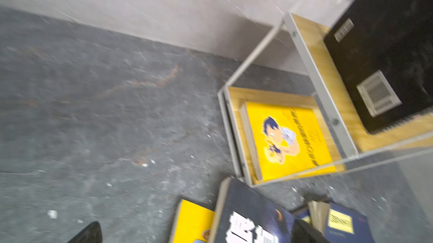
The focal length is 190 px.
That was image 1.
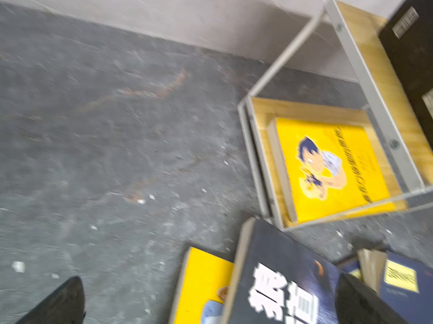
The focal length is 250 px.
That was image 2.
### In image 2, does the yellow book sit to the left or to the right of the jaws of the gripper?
right

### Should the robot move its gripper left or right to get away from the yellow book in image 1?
left

